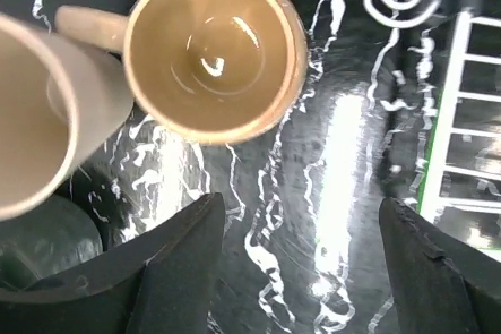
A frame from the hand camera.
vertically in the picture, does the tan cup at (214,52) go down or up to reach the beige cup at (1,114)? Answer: Down
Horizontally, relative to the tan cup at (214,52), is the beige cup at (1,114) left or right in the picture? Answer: Left
